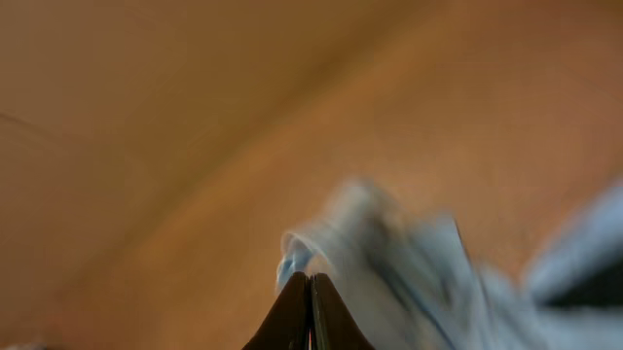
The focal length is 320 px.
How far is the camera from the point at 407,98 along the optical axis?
1.608 feet

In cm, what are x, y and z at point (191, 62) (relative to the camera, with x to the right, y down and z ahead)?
(-16.5, -15.6, 44.1)

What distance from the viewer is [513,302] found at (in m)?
0.354

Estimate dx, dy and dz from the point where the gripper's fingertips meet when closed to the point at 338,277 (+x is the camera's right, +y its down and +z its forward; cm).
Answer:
(4.2, 11.3, 35.2)

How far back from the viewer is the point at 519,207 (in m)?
0.381

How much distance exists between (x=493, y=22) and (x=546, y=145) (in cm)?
20.7

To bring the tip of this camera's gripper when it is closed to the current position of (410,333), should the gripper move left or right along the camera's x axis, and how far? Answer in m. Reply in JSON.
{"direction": "right", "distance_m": 0.125}

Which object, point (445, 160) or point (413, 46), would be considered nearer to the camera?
point (445, 160)

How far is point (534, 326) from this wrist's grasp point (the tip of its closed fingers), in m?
0.371

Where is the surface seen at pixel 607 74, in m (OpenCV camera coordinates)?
(0.367, -0.122, 0.384)

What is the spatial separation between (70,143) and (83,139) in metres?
0.016

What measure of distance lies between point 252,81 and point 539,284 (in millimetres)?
473

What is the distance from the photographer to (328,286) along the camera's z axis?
81 mm

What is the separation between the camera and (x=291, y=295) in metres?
0.075

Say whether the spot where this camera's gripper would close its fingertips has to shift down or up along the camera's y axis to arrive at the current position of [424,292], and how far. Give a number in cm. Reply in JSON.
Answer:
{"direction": "down", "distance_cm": 11.5}

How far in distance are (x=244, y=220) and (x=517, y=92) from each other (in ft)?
1.499

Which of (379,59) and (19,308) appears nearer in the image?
(379,59)

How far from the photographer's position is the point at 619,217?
1.111 feet

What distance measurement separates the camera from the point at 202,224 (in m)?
0.593

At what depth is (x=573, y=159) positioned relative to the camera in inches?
14.66

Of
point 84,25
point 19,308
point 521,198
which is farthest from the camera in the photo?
point 19,308

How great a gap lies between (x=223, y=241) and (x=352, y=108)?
1.061 ft

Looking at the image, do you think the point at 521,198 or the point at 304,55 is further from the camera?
the point at 304,55

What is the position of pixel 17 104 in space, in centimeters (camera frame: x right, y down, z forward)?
(-35.2, -8.4, 37.7)

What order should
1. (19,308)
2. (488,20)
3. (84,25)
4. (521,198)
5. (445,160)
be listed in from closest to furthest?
(84,25) < (521,198) < (445,160) < (488,20) < (19,308)

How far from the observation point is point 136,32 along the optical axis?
377 millimetres

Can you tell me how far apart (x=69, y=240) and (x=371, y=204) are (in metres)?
0.570
